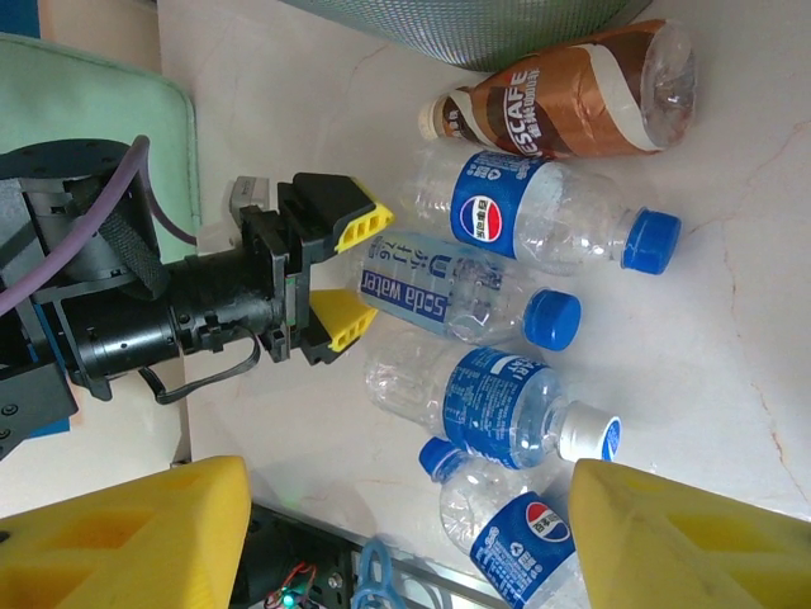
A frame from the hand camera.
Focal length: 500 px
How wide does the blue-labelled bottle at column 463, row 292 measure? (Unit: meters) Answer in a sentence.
To grasp the blue-labelled bottle at column 463, row 292, the gripper must open about 0.053 meters.
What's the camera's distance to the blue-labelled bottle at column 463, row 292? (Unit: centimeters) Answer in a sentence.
The blue-labelled bottle at column 463, row 292 is at a depth of 29.0 centimeters.
